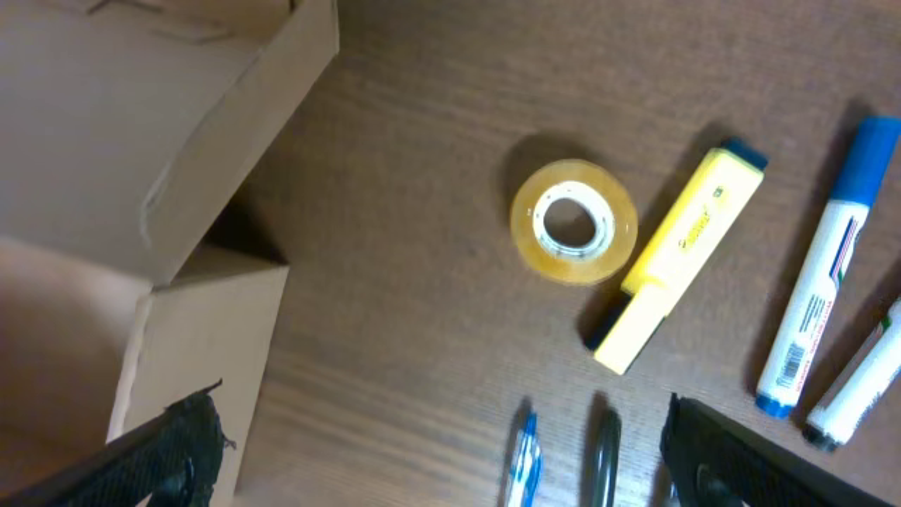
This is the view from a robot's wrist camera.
Question: By how much, and which way, is the blue-capped marker at (855, 189) off to the side of the gripper? [centimeters] Use signs: + is right.
Answer: 18.0

Question: By how much, and which way, is the tape roll at (573, 180) off to the side of the gripper? [centimeters] Positive means right.
Answer: 5.6

Question: vertical offset, wrist-cam image, gripper line to the blue-capped marker at (855, 189)
[centimeters] Use signs: + is up.
Answer: 1.3

Question: The blue-capped marker at (855, 189) — depth? [centimeters]
Answer: 20.0

Question: If the end effector travels 5.9 cm straight along where it's pointed, does it stop short of the tape roll at (573, 180)? Yes or no?
Answer: Yes

